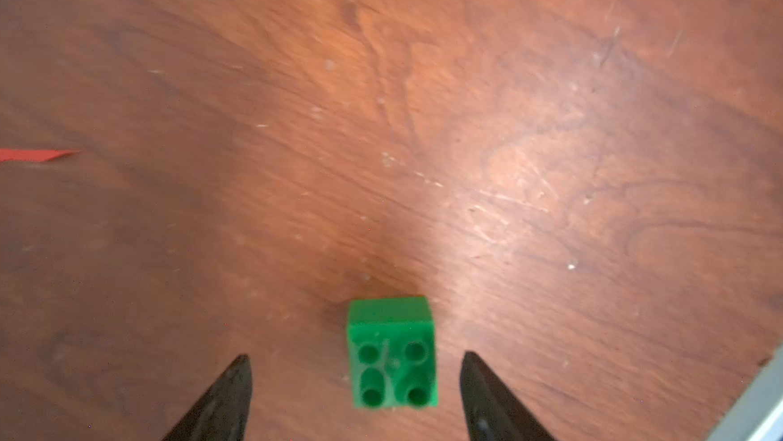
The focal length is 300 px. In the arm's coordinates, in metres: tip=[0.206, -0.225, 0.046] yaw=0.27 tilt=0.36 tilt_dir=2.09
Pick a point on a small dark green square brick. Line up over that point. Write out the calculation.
Small dark green square brick: at (393, 354)
Spot straight below the gripper: (362, 338)
Error right in the image ~ 0.011 m
Error up in the image ~ -0.005 m
Image right, in the arm's axes = (cos(yaw), sin(yaw)) = (cos(0.27), sin(0.27)) = (0.964, 0.267)
Image up, in the arm's axes = (-sin(yaw), cos(yaw)) = (-0.267, 0.964)
Move = error right * image right + error up * image up = 0.011 * (0.964, 0.267) + (-0.005) * (-0.267, 0.964) = (0.012, -0.002) m
New position = tip + move = (0.206, -0.225) + (0.012, -0.002) = (0.218, -0.227) m
Length of the move = sqrt(0.012**2 + (-0.002)**2) = 0.012 m
Lined up before moving (within 0.02 m)? 0.012 < 0.02, so yes
